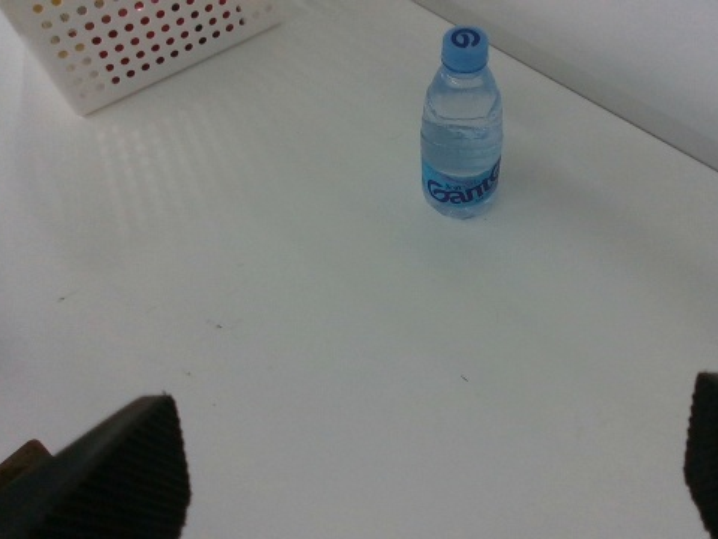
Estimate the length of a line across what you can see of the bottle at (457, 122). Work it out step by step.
Actual size ≈ 6.0 cm
Edges: (422, 122), (501, 122)
Apparent size = 501 − 422 = 79 px
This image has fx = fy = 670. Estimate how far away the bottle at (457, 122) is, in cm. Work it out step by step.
Distance = focal length × actual size / apparent size = 670 × 6.0 / 79 = 50.9 cm
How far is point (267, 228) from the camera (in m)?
0.57
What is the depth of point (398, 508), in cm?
45.0
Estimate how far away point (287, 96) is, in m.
0.66
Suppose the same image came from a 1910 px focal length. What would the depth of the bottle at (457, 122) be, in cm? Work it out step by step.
Distance = focal length × actual size / apparent size = 1910 × 6.0 / 79 = 145.1 cm
